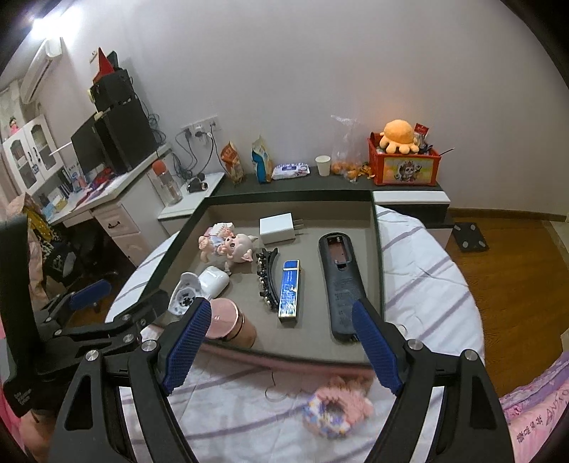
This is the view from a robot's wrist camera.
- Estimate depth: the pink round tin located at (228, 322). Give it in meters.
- 0.193 meters
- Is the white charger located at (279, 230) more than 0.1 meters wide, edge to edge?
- No
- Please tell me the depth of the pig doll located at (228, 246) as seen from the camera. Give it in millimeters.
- 291 millimeters
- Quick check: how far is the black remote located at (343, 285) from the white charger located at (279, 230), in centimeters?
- 12.5 centimeters
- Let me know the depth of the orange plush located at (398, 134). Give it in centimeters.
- 76.5 centimeters
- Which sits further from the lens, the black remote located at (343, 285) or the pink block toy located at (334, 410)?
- The black remote
